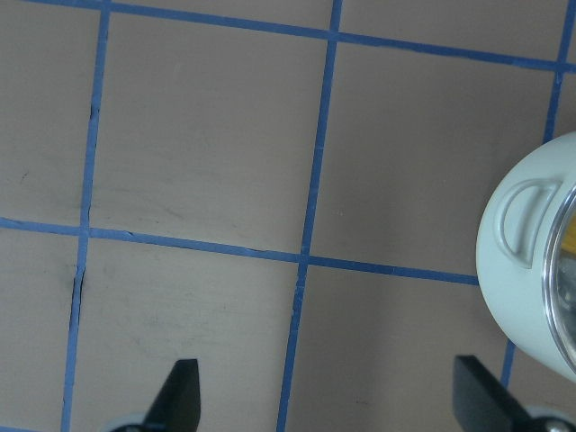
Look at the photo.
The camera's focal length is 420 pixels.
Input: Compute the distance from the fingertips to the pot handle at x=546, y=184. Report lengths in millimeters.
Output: I estimate 280 millimeters.
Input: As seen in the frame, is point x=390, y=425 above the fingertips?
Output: No.
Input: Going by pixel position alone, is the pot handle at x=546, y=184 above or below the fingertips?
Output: In the image, the pot handle at x=546, y=184 is above the fingertips.
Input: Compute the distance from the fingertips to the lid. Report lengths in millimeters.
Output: I estimate 260 millimeters.
